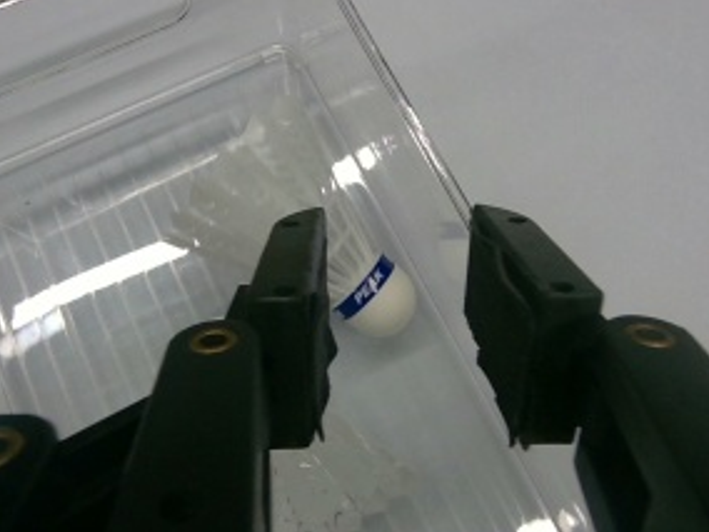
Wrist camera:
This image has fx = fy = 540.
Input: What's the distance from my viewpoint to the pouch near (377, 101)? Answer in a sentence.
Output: I'd need a view that shows the pouch, and this one doesn't.
Input: Say the depth of the tray near (415, 408). Tell me briefly.
Output: 194 mm or so.
